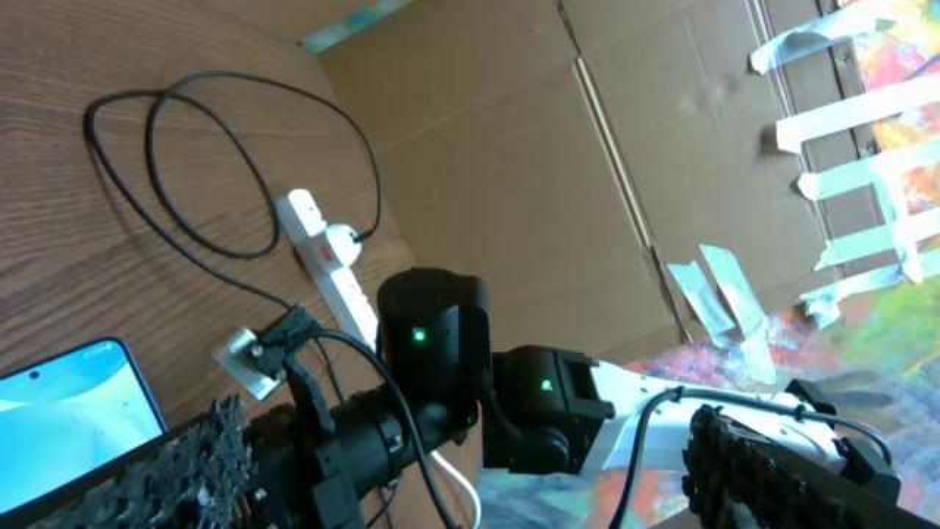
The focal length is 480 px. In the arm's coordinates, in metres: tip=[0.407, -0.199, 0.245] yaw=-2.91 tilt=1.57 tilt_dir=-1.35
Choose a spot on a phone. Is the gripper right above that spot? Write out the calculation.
Phone: at (80, 412)
Spot straight below the gripper: below the image
Gap right in the image ≈ 0.013 m
Gap up in the image ≈ 0.129 m
Image right, in the arm's axes = (cos(yaw), sin(yaw)) = (cos(-2.91), sin(-2.91)) = (-0.973, -0.230)
Image up, in the arm's axes = (-sin(yaw), cos(yaw)) = (0.230, -0.973)
Move = gap right * image right + gap up * image up = 0.013 * (-0.973, -0.230) + 0.129 * (0.230, -0.973) = (0.017, -0.129) m
Target = tip + move = (0.407, -0.199) + (0.017, -0.129) = (0.424, -0.328) m
Length of the move = sqrt(0.017^2 + (-0.129)^2) = 0.130 m
Lined up (within 0.02 m)? 0.130 >= 0.02, so no
